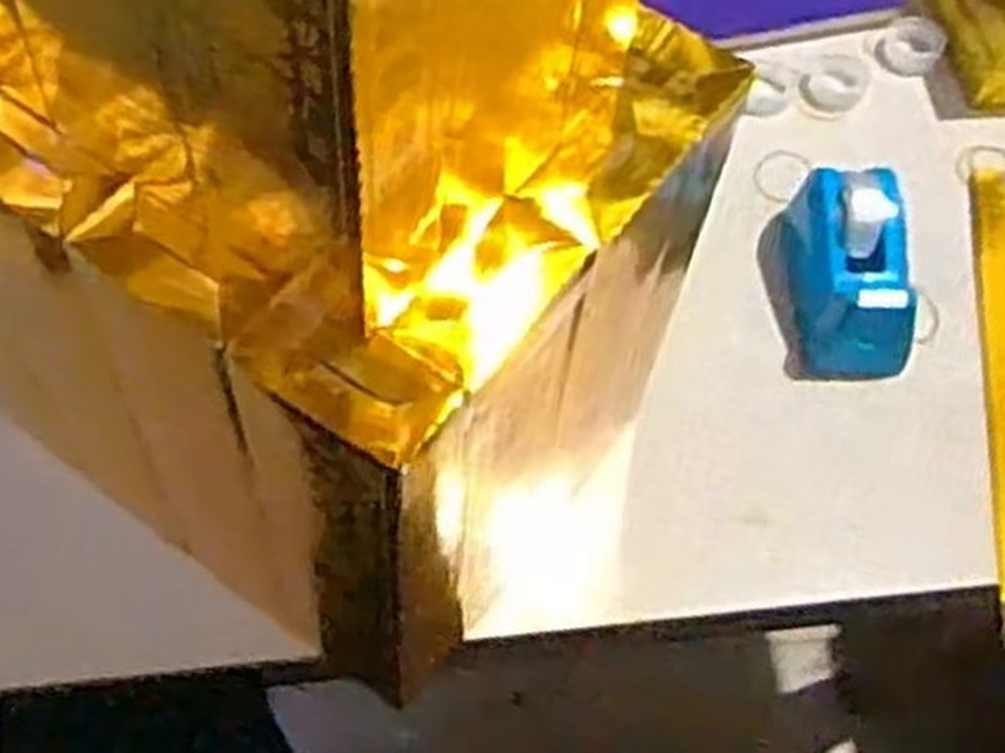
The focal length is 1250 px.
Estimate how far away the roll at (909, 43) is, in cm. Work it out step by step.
Edge pixels: (874, 47), (945, 46)
Physical size ≈ 4.5 cm
Size in the image = √((945 − 874)² + (47 − 46)²) = 71 px
Depth = focal length × physical size ÷ size in the image = 1250 × 4.5 ÷ 71 = 79.2 cm
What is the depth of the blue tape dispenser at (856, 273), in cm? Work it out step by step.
Edge pixels: (833, 168), (862, 380)
Physical size ≈ 11.6 cm
Size in the image = √((862 − 833)² + (380 − 168)²) = 214 px
Depth = focal length × physical size ÷ size in the image = 1250 × 11.6 ÷ 214 = 67.8 cm
